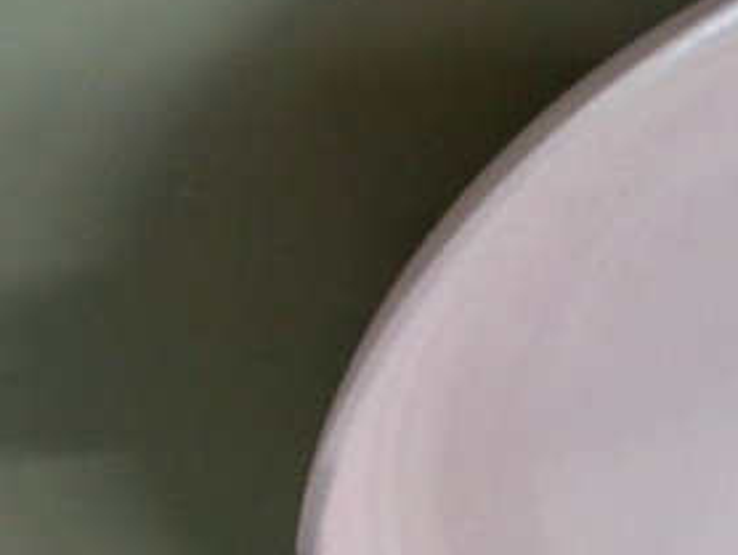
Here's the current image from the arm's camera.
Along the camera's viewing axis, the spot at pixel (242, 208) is 8.0 in out.
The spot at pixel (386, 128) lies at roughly 7.9 in from the camera.
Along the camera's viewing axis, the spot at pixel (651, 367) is 9.2 in out.
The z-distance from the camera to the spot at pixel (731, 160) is 8.1 in.
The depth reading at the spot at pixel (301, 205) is 8.0 in.
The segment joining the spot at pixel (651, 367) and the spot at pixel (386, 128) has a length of 3.4 in.
